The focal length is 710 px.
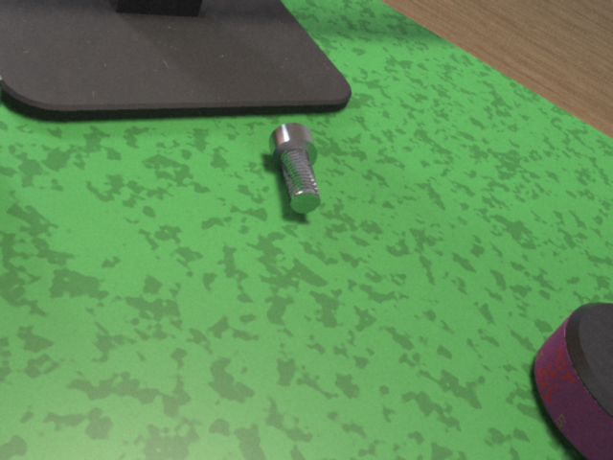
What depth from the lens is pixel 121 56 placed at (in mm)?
396

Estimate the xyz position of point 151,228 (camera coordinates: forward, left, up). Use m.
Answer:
(0.323, 0.071, 0.001)

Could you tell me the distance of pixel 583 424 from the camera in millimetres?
306

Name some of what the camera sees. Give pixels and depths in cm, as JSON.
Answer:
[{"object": "bolt", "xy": [296, 164], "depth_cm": 36.7}]

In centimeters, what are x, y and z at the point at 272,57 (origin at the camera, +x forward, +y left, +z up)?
(45.5, 2.2, 11.1)

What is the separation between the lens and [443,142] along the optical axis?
0.475 metres

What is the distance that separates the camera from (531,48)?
2.951 meters

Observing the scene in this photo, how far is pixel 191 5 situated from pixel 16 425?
298mm

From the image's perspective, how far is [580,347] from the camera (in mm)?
314

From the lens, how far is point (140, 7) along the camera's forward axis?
432 millimetres

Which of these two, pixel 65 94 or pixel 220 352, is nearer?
pixel 220 352

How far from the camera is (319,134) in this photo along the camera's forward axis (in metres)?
0.428

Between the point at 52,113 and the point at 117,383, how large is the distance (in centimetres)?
15.3

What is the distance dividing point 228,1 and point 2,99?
0.641ft

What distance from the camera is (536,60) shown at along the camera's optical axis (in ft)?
9.426

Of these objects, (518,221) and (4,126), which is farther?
(518,221)

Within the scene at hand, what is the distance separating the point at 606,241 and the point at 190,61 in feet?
0.941

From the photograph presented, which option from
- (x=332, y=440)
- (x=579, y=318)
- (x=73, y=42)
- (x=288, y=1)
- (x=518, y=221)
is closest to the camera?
(x=332, y=440)
